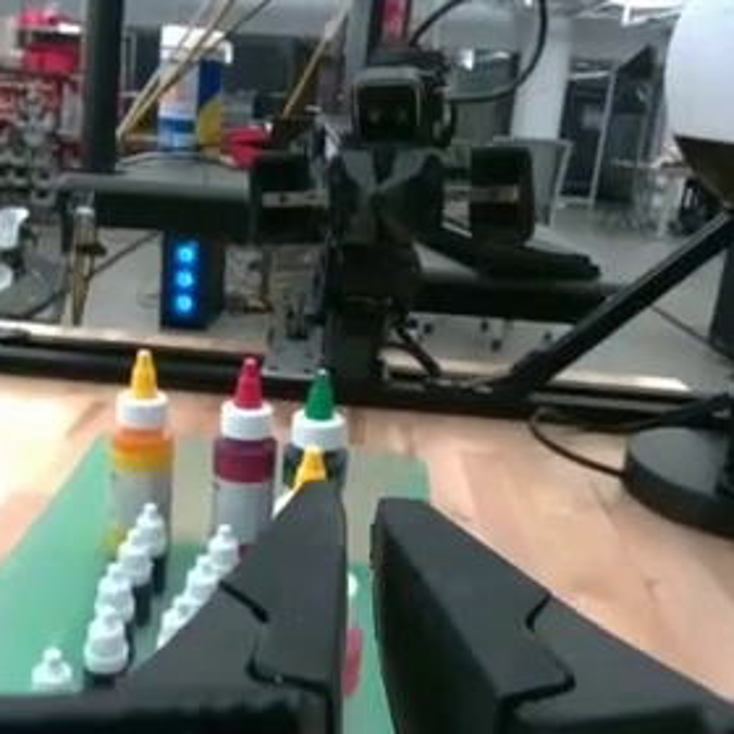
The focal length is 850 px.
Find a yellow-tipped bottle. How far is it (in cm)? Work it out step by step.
Location: (140, 444)
Endpoints: (138, 516), (147, 351)
Apparent size = sqrt((147 - 138)^2 + (516 - 351)^2) = 165 px
Actual size: about 9.6 cm
Depth = focal length * actual size / apparent size = 850 * 9.6 / 165 = 49.5 cm
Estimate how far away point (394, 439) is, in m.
0.766
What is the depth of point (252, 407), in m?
0.492
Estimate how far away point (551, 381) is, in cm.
88.3
